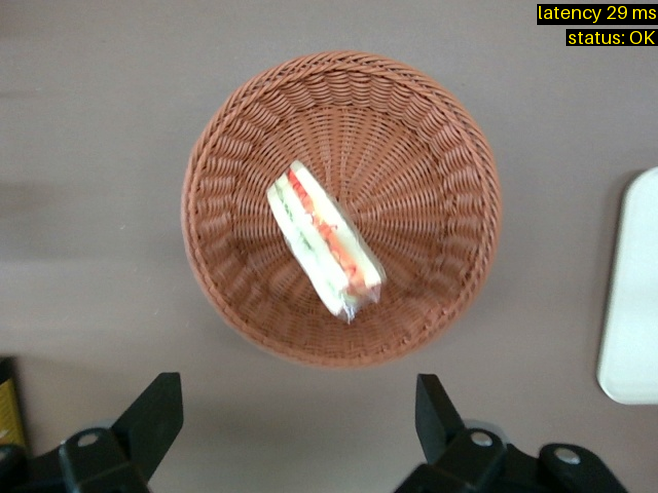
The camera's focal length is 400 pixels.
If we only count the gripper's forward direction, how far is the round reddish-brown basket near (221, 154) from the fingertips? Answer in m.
about 0.226m

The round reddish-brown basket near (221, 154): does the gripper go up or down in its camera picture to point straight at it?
up

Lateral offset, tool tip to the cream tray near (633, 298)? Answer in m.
0.346m right

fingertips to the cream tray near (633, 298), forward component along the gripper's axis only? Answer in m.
about 0.268m

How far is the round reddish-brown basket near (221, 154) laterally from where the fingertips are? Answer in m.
0.089m left

